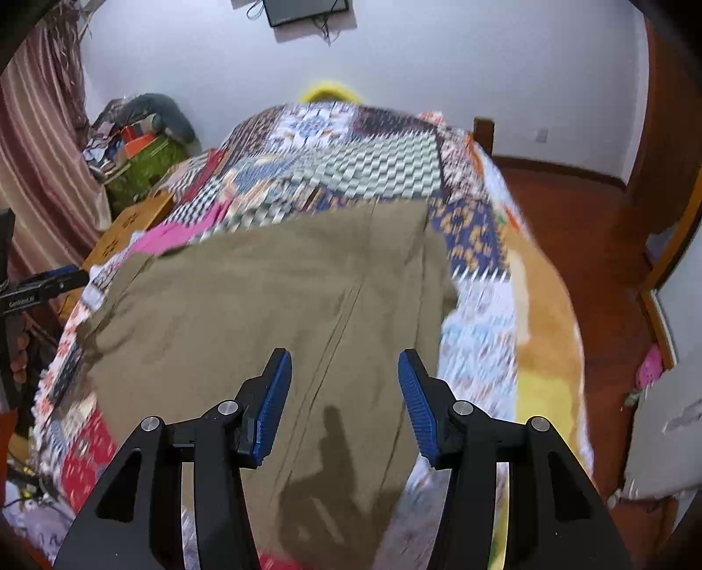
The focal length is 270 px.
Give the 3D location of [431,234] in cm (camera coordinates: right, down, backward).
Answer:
(9.1, -5.8, -26.7)

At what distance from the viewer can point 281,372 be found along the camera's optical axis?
99 mm

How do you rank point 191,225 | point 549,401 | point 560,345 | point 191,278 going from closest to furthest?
point 549,401 → point 560,345 → point 191,278 → point 191,225

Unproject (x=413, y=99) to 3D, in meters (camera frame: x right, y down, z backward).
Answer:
(0.368, -1.005, -1.136)

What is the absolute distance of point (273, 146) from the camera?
549 millimetres

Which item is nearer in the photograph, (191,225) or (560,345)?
(560,345)

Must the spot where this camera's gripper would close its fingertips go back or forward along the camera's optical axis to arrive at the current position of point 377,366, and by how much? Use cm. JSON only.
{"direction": "forward", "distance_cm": 6.7}

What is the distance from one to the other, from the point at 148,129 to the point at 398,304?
1.806m

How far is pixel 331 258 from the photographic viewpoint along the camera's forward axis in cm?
26.8

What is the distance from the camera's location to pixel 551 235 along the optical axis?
3.290ft

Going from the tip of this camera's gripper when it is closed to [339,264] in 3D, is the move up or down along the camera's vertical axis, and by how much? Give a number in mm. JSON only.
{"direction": "up", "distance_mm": 62}

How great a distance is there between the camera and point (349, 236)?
27.7cm

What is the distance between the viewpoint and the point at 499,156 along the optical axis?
1.289 meters

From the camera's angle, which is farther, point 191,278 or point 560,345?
point 191,278

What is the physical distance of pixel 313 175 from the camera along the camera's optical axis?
40.2 cm

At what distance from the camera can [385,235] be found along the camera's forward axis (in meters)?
0.263

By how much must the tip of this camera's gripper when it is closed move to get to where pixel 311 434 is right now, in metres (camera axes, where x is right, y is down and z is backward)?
(-0.023, 0.062, -0.038)

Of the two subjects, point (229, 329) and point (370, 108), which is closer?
point (229, 329)

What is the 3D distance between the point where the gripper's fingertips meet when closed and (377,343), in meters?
0.082

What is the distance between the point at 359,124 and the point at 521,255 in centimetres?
47.2

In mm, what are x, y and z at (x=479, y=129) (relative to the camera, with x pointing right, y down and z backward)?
(441, -523, -684)

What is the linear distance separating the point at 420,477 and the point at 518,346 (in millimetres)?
134

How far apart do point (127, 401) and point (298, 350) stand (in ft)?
0.533

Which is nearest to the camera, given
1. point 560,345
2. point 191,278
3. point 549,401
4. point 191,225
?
point 549,401

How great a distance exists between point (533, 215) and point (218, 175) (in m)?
1.375

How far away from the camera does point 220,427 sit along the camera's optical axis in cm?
6.5

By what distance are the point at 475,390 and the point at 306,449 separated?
5.18 inches
